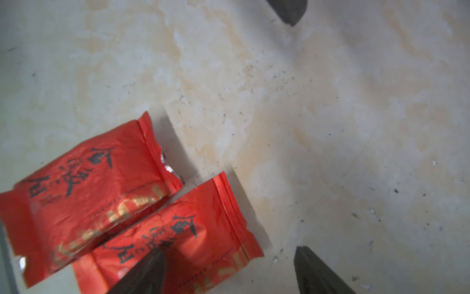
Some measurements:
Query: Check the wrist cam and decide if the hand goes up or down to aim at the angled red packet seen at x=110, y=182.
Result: Up
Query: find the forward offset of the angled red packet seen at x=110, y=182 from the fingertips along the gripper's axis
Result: 0.013 metres
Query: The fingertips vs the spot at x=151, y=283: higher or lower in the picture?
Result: Higher
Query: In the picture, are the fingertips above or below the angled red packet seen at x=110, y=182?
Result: Below
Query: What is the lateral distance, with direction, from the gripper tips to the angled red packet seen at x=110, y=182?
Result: Left by 0.069 metres
